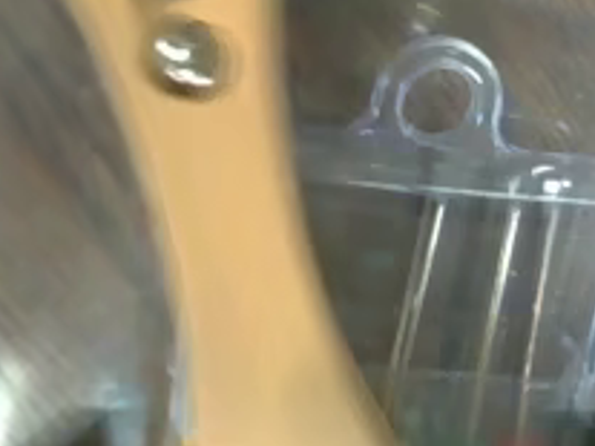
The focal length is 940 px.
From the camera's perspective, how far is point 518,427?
0.18m

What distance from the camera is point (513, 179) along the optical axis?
0.554 ft

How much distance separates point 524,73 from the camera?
0.531 ft

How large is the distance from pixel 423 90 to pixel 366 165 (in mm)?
17

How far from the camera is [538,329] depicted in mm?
180

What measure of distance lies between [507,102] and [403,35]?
2.3 cm

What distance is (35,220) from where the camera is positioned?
162 mm

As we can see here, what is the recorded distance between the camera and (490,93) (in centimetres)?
16.3

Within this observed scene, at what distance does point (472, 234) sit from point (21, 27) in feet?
0.28

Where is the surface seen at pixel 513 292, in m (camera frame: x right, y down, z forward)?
(0.041, 0.013, 0.177)

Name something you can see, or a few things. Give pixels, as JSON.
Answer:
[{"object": "little clear case", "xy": [478, 277]}]

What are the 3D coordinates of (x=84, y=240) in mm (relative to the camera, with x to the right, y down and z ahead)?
(-37, 3, 164)

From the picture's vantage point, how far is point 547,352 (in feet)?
0.60

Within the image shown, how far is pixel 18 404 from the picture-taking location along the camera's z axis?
0.17 metres

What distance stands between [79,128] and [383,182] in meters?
0.05
